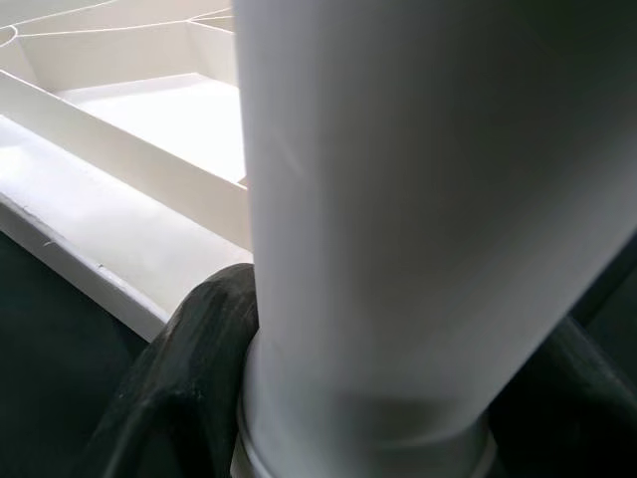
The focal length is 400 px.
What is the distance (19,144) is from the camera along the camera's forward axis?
21.9cm

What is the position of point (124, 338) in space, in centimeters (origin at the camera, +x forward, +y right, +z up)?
(14.5, -7.0, -3.7)

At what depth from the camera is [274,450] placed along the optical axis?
0.062 metres

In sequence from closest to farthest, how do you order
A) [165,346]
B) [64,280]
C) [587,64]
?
1. [587,64]
2. [165,346]
3. [64,280]

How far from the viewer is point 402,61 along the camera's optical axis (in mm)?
41

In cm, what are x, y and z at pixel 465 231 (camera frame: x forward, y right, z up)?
(4.9, 1.8, 0.0)

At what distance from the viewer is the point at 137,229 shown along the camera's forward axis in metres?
0.176

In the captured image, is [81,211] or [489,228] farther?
[81,211]

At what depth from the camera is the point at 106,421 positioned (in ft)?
0.184

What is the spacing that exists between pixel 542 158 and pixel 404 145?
16mm

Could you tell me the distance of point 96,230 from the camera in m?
0.172

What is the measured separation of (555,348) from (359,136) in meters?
0.043

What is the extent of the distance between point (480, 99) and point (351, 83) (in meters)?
0.014

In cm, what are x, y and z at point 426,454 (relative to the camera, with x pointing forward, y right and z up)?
(5.8, 1.6, -3.2)

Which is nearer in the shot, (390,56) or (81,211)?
(390,56)

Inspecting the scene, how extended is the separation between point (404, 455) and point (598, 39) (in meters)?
0.056

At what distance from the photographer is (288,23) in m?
0.043

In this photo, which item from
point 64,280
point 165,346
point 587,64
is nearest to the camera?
point 587,64

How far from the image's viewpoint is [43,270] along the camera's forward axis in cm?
16.8

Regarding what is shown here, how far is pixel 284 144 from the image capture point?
5.1cm

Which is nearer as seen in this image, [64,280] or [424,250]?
[424,250]

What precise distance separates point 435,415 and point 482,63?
45 millimetres
